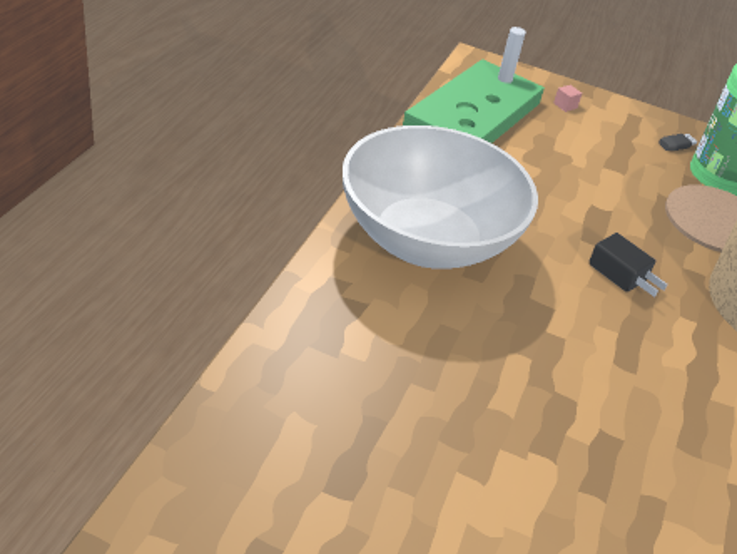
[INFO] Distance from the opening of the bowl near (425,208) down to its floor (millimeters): 48
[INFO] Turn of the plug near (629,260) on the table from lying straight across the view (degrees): 50
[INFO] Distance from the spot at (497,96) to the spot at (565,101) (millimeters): 78
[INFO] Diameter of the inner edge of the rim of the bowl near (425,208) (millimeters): 140
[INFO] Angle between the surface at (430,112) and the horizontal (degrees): 1
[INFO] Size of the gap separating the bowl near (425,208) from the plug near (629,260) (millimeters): 63
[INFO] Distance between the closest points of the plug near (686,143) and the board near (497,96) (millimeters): 122
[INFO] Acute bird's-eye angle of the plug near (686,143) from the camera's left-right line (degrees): 26
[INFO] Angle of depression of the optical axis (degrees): 42
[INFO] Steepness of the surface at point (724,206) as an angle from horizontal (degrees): 0
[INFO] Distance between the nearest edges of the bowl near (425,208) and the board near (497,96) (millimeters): 54
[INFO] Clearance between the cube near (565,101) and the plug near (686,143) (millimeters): 87
